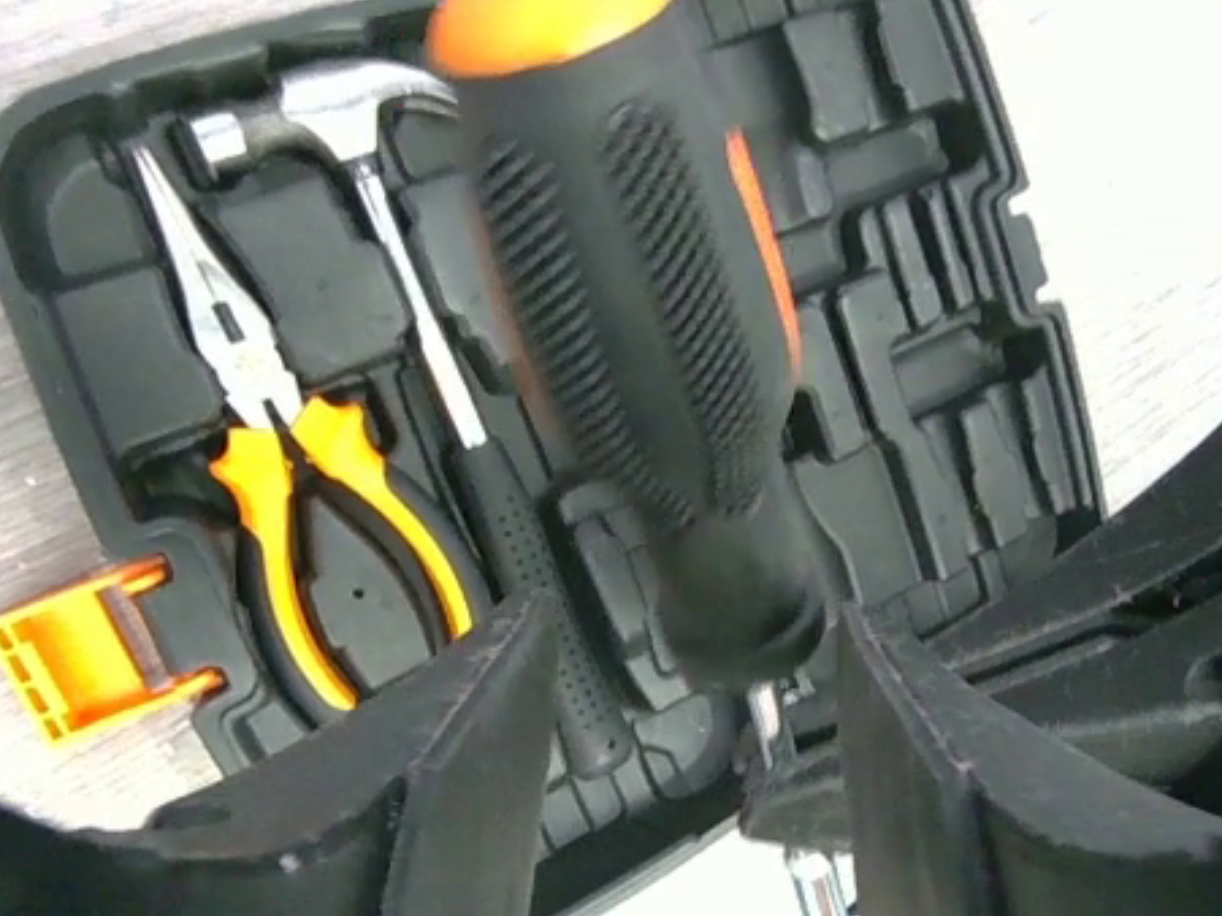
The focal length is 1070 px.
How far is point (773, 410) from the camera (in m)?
0.119
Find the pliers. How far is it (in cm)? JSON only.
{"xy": [288, 426], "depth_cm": 27.4}
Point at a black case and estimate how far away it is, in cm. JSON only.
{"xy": [938, 445], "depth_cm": 37.0}
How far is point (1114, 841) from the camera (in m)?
0.067
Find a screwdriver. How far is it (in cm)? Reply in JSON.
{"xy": [638, 264], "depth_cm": 10.1}
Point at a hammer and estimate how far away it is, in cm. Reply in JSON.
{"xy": [318, 112], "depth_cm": 27.0}
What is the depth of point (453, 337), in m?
0.293
